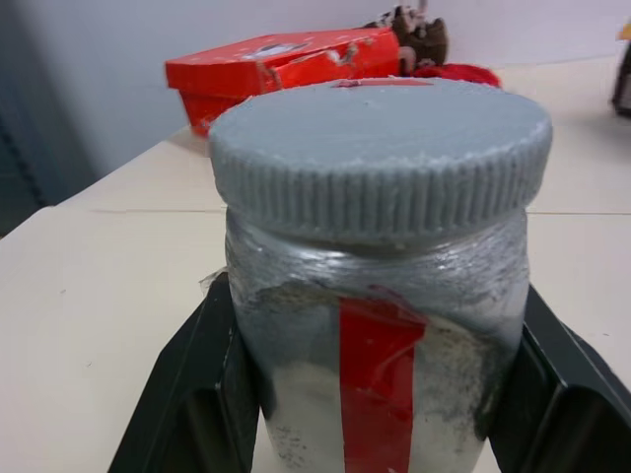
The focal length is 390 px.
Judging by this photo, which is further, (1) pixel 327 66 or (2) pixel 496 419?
(1) pixel 327 66

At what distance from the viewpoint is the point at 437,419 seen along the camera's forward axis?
6.2cm

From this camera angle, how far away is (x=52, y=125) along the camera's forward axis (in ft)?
2.700

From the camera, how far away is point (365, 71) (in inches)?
15.03

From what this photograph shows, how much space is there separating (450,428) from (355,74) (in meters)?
0.365

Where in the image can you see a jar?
(380,345)

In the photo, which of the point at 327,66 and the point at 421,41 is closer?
the point at 327,66

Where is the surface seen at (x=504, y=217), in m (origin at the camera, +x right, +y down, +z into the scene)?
(0.027, -0.003, 0.054)

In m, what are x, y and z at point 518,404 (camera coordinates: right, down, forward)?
(0.033, 0.027, 0.063)

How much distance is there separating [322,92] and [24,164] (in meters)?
0.930

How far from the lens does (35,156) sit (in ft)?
2.601

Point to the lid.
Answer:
(380,163)

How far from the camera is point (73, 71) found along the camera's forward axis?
0.836 m

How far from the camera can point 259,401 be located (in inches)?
2.91

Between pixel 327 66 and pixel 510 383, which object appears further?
pixel 327 66

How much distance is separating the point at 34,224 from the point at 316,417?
0.367 meters

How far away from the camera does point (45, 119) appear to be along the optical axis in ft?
2.660

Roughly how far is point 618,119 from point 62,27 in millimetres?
968

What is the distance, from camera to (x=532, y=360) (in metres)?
0.060
